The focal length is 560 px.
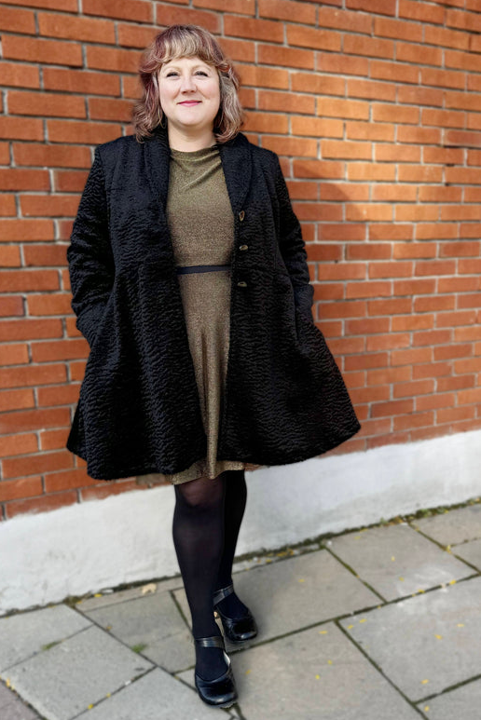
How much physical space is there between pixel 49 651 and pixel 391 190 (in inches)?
98.1

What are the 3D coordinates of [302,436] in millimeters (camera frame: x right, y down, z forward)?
(211, 260, 1913)

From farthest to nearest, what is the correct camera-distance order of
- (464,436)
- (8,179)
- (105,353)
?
(464,436)
(8,179)
(105,353)

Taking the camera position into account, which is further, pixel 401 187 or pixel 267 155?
pixel 401 187

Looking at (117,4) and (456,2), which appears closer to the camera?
(117,4)

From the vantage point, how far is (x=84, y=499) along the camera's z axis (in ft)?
7.87

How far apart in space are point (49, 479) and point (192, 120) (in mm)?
1507

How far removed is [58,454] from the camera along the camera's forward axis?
2315 mm

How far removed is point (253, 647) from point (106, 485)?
2.90 feet

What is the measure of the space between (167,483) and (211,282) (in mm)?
1122

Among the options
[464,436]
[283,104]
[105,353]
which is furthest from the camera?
[464,436]

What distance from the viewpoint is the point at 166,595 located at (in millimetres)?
2429

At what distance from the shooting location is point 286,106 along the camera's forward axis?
2.45 metres

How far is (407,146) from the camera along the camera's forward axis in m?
2.75

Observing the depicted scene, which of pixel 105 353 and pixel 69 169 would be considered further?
pixel 69 169

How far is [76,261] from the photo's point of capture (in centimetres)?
183

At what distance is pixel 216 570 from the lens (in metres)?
1.89

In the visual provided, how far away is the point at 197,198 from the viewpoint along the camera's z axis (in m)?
1.76

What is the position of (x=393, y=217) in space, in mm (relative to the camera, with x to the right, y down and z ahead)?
(760, -707, 2778)

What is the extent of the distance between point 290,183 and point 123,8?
0.94 meters

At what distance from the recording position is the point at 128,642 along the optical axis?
214cm

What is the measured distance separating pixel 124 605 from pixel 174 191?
1697 millimetres

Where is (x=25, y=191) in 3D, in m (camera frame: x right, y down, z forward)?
(-0.80, -0.63, 2.10)
